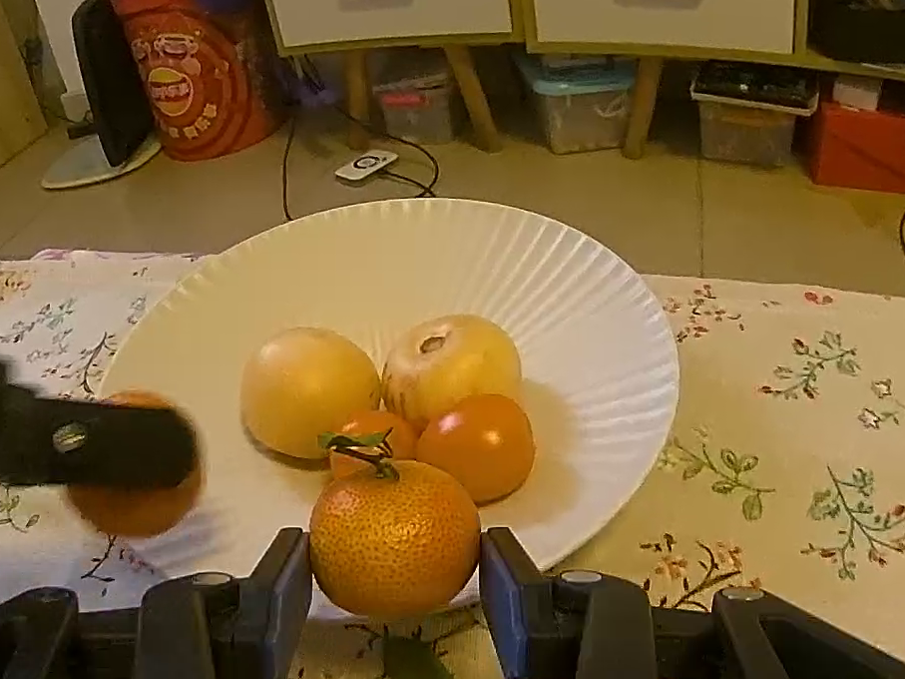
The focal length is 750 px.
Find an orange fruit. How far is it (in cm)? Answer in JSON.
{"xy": [391, 545], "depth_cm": 13.8}
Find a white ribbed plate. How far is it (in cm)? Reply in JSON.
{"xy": [386, 267], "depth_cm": 32.3}
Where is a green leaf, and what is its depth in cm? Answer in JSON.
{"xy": [413, 667], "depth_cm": 21.3}
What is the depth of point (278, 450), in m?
0.261
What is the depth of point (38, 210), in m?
1.314
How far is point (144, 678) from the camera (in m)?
0.072
